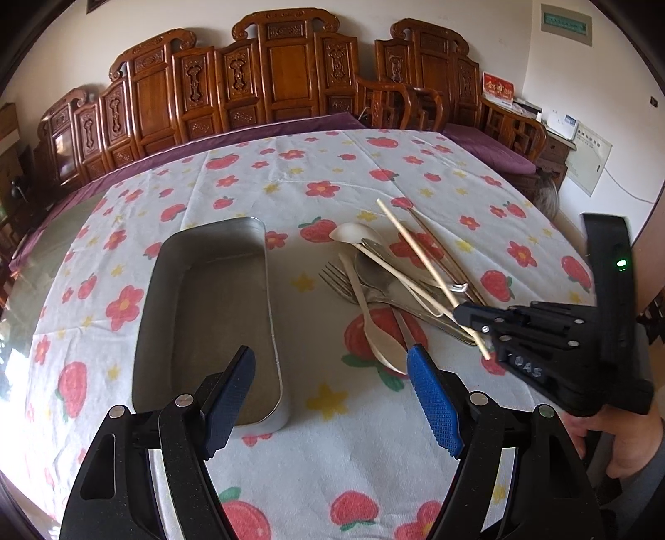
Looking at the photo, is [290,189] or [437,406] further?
[290,189]

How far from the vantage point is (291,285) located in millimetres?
269

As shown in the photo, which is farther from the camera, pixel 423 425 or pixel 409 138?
pixel 409 138

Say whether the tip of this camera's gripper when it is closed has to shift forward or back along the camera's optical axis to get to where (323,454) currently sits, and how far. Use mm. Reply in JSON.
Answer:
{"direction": "forward", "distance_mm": 34}

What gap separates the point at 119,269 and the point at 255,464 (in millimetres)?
334

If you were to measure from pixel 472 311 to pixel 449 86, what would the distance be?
5.075 feet

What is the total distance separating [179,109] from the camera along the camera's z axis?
86.4cm

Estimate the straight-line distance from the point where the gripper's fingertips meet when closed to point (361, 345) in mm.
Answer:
102

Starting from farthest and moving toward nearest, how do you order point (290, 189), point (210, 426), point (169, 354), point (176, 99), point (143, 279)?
point (176, 99)
point (290, 189)
point (143, 279)
point (169, 354)
point (210, 426)

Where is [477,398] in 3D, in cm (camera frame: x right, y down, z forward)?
(4.8, 3.8, 6.8)

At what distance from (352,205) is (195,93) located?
1159mm

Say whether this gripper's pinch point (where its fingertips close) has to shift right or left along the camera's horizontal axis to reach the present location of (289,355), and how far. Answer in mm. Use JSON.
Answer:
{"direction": "left", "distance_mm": 38}

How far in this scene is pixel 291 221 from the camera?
338 mm

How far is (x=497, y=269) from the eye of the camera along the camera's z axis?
287 mm

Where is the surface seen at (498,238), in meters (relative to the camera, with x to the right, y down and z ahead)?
(0.255, -0.068, 0.328)

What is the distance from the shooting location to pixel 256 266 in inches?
11.12

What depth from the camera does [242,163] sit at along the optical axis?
18.78 inches

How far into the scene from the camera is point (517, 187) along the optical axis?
0.91m

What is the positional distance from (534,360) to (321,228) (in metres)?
0.28

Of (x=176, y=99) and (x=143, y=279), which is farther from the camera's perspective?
(x=176, y=99)

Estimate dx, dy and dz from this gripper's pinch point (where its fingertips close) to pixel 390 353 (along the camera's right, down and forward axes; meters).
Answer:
(0.051, 0.027, 0.081)

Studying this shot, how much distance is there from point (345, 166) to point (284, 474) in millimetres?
478

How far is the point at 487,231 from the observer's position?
337 mm

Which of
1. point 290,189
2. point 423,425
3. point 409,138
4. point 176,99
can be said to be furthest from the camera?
point 176,99

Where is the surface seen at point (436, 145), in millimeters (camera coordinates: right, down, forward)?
(277, -364, 567)

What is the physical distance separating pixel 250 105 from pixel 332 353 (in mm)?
1240

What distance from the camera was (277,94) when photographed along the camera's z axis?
96.2cm
